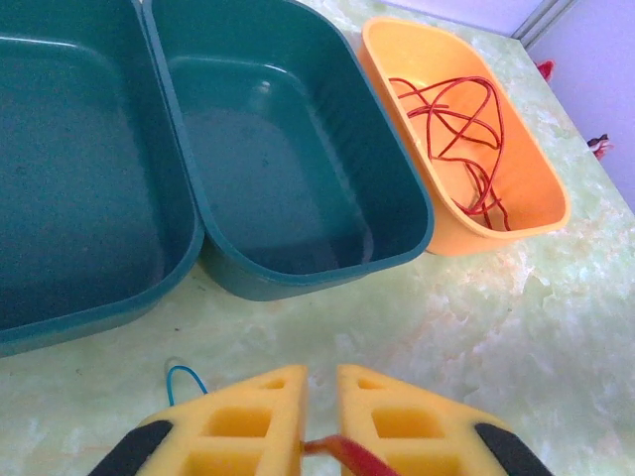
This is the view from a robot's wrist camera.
(1) Estimate the real-world distance between point <146, 44> and point <487, 442>.
A. 11 inches B. 25 inches C. 7 inches D. 16 inches
Solution: A
(2) Estimate the real-world distance between point <492, 241> and point <505, 381>.
A. 10 inches B. 5 inches C. 2 inches D. 21 inches
Solution: B
(3) Estimate the real-world distance between point <196, 224> and point <504, 34>.
A. 62 inches B. 29 inches C. 14 inches
Solution: B
(4) How far away from the viewer does point <505, 381> sit?
A. 12 inches B. 25 inches
Solution: A
